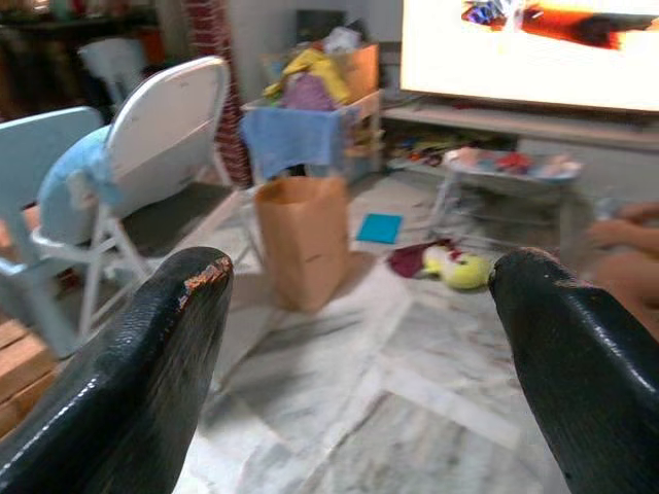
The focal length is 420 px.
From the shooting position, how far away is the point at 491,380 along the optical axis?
3.330 feet

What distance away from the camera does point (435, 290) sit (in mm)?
1299

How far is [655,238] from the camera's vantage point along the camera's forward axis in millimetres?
851

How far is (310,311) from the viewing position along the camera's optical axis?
1.260 meters

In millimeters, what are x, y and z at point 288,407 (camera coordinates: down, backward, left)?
(396, -1000, 95)

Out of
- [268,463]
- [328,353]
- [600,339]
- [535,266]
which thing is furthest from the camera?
[328,353]

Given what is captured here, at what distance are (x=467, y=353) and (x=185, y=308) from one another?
1125 mm

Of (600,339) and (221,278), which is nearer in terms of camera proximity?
(600,339)

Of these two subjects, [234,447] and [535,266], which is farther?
[234,447]

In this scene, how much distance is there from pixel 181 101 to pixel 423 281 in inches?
34.67

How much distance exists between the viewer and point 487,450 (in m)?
0.878

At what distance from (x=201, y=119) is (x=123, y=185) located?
0.252 m

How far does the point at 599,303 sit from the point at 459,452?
3.115 ft

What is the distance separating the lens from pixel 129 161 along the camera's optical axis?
2.583 feet

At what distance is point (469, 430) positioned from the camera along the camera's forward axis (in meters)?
0.916

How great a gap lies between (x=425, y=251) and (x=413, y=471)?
2.350 feet

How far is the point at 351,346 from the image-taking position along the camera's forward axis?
3.739 feet

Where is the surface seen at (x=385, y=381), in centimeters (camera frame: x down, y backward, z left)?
(34.6, -103.6, -14.2)

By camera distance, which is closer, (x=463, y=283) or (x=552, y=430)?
(x=552, y=430)

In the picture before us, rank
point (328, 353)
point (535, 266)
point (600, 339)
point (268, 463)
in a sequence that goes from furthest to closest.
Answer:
point (328, 353)
point (268, 463)
point (535, 266)
point (600, 339)

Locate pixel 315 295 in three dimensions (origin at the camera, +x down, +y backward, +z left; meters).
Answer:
(0.160, -1.247, 0.039)

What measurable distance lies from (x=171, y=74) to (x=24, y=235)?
605 mm

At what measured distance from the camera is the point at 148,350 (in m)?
0.060
